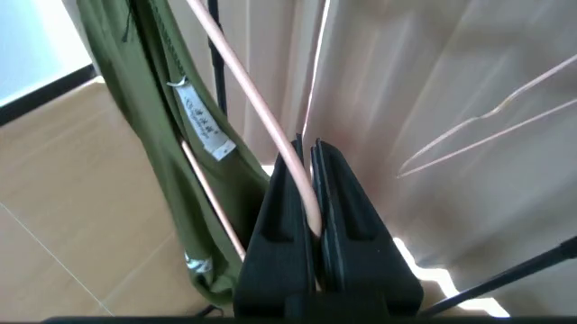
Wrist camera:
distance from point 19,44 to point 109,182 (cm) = 84.6
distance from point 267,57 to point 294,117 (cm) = 23.1
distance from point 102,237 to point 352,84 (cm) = 113.6
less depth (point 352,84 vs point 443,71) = point 443,71
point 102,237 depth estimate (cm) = 119.4
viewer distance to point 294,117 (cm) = 102.2
